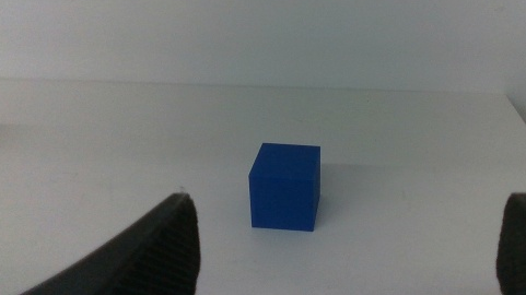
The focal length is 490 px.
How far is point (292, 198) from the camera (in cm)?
37.9
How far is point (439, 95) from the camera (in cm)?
64.4
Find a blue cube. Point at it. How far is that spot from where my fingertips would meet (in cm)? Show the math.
Where the fingertips would meet: at (346, 235), depth ≈ 11.9 cm
Blue cube: at (285, 170), depth ≈ 38.0 cm
Ahead = object depth - fingertip depth = 38.0 - 11.9 = 26.1 cm
Right of the fingertips ≈ -3.1 cm
Down from the fingertips ≈ 2.1 cm
Total distance = √(ahead² + right² + down²) = √(26.1² + (-3.1)² + 2.1²) = 26.4 cm
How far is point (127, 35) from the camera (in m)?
0.641
